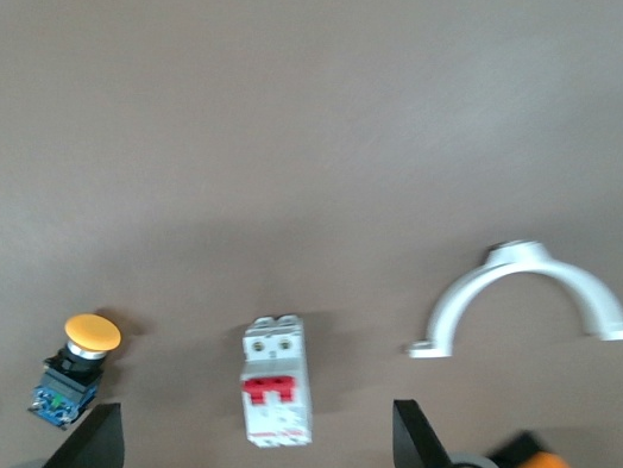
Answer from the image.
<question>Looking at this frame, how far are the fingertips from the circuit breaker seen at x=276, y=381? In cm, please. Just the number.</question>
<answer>12</answer>
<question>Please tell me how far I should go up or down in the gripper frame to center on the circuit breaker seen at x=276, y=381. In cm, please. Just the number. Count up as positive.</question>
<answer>-4</answer>
